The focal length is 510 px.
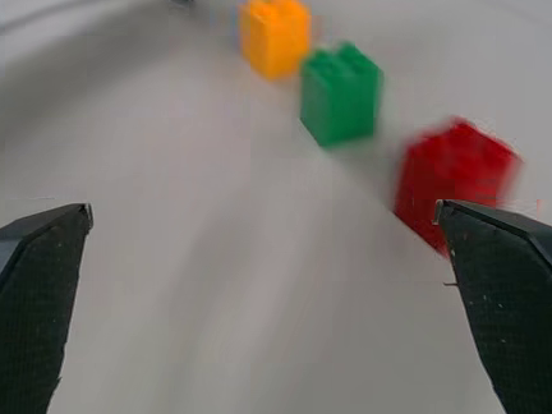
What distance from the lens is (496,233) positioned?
8.5cm

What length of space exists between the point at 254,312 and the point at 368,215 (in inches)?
2.69

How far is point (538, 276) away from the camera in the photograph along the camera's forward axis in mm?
74

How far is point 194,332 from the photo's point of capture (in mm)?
182

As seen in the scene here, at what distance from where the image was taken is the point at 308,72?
24.4cm

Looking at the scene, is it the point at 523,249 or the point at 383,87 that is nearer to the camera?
the point at 523,249

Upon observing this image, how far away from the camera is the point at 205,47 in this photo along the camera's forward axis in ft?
1.125

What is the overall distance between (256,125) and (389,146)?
71 millimetres

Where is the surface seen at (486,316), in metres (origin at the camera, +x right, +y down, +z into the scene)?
(0.035, 0.018, 0.089)

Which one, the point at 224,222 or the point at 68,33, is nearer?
the point at 224,222

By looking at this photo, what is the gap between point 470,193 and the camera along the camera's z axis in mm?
185

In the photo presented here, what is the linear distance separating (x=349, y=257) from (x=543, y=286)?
0.435ft

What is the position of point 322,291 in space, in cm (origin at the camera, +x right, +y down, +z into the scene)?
(1.7, 3.2, 19.3)

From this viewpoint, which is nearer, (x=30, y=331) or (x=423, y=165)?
(x=30, y=331)

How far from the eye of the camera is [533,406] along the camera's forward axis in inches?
2.99

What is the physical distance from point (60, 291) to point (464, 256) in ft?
0.239

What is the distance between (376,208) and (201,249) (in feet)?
0.256

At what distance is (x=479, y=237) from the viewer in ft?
0.299

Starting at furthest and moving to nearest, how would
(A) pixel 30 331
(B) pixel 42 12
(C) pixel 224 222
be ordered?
(B) pixel 42 12
(C) pixel 224 222
(A) pixel 30 331

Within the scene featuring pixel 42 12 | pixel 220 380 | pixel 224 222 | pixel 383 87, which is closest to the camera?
pixel 220 380

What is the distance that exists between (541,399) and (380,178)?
17.1cm

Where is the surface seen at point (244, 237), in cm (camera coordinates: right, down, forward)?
(-1.4, 1.2, 21.5)

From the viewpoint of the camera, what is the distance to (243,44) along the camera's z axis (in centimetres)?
31.8
